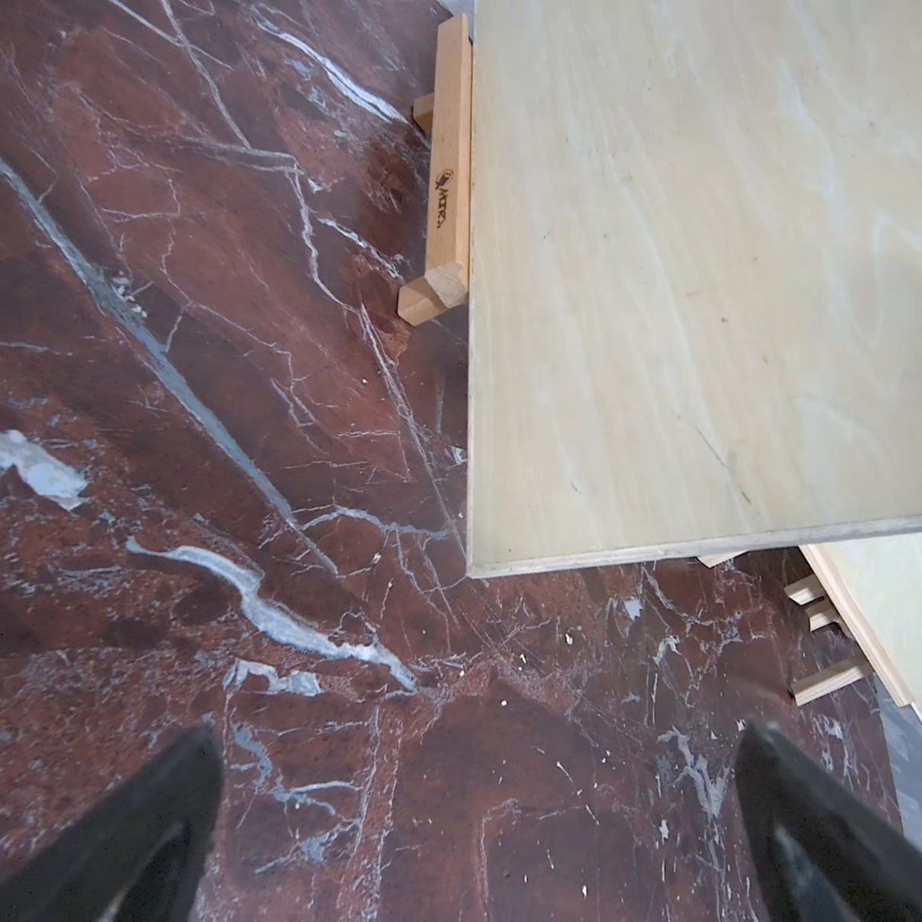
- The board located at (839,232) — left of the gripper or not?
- no
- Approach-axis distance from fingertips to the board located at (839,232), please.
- 5.4 in
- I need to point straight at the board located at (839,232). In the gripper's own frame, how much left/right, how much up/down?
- right: 5.2 in, then up: 2.8 in
